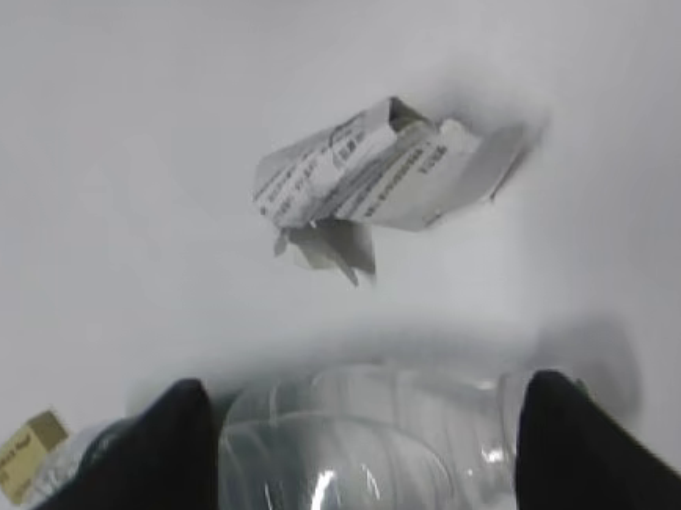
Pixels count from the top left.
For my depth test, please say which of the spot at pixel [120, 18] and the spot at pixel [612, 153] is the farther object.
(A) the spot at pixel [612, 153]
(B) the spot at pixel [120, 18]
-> B
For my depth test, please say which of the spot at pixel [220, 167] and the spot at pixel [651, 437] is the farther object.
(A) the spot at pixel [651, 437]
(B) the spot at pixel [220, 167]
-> B
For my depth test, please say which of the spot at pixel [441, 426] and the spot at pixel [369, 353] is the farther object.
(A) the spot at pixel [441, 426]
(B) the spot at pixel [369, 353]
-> B
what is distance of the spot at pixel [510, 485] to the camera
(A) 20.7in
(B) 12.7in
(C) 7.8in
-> C
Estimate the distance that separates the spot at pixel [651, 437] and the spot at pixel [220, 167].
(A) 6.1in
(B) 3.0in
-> A
